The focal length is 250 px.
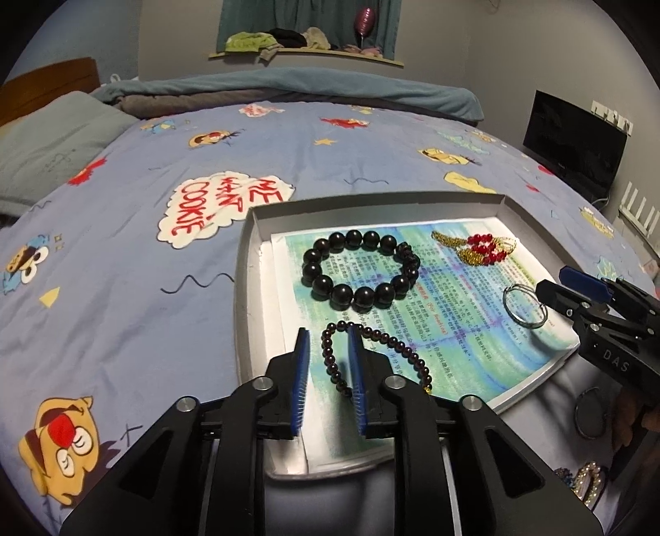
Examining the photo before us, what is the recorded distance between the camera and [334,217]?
0.222m

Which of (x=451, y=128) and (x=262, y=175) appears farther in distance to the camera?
(x=451, y=128)

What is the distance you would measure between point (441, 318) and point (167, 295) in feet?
0.657

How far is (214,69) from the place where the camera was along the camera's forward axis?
1.384 meters

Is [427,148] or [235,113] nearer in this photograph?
[427,148]

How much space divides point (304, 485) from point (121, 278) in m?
0.207

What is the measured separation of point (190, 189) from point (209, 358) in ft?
0.760

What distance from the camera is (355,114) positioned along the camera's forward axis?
0.689m

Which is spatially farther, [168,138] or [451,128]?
[451,128]

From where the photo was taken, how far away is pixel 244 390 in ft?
0.237

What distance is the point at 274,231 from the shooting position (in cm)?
21.5

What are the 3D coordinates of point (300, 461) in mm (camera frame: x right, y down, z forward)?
(-14, 91, 97)

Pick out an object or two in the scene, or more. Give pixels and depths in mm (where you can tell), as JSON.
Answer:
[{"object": "shallow grey tray", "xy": [243, 264], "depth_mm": 160}, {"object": "blue cartoon-print bedspread", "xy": [124, 264], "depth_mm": 175}, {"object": "black bead bracelet", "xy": [359, 269]}, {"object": "dark screen", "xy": [573, 140]}, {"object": "silver bangle", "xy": [524, 305]}, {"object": "gold charm", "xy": [427, 391]}]

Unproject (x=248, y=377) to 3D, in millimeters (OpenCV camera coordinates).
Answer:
(-37, 48, 104)

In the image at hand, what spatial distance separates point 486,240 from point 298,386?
242 mm

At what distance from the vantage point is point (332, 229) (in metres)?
0.226

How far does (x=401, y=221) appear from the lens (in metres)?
0.241

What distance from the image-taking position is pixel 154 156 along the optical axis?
369mm
